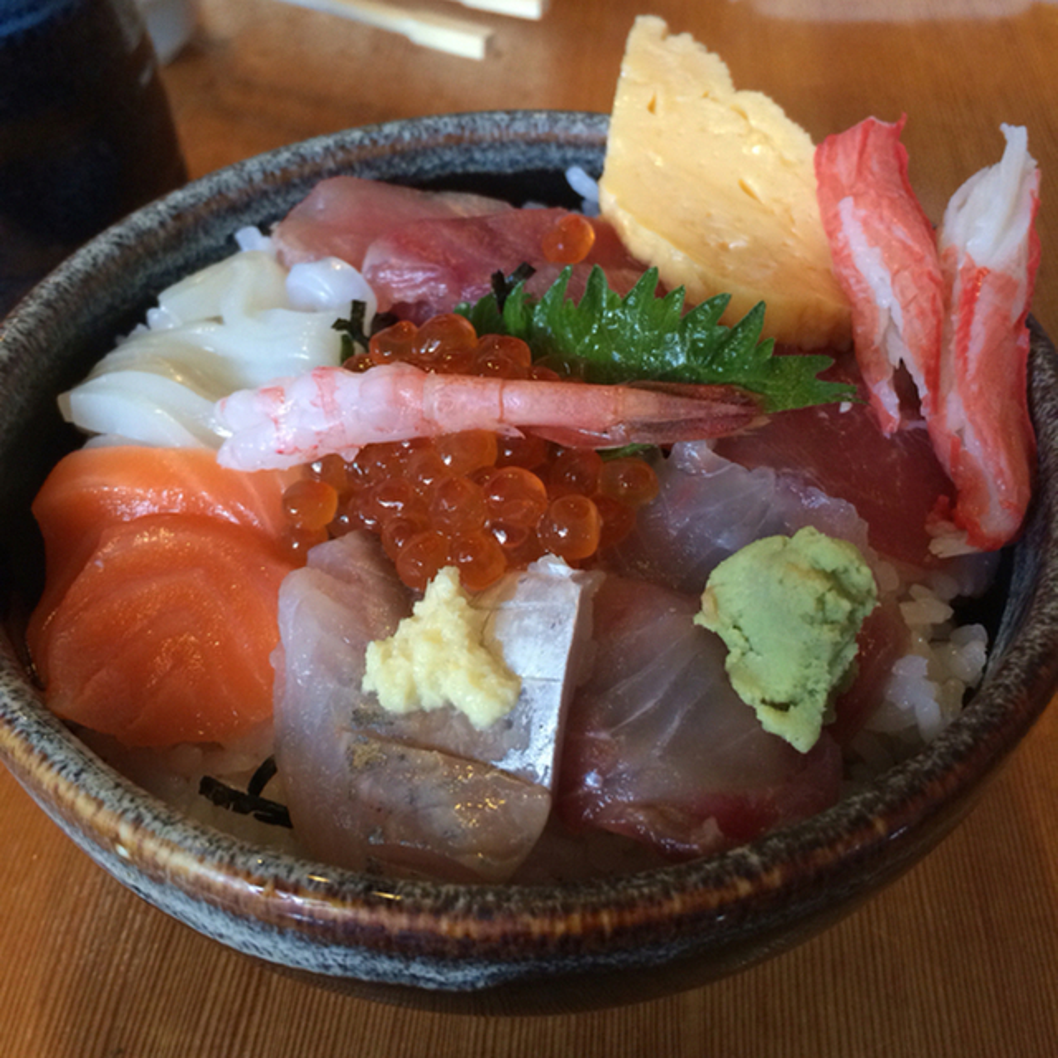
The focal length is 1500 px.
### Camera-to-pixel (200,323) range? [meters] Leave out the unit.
0.237

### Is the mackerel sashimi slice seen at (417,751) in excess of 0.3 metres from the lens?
no

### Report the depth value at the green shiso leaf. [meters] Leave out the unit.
0.218

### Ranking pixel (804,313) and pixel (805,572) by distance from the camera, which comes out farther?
pixel (804,313)

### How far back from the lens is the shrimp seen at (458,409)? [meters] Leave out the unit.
0.206

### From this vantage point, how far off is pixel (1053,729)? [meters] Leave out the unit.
0.240

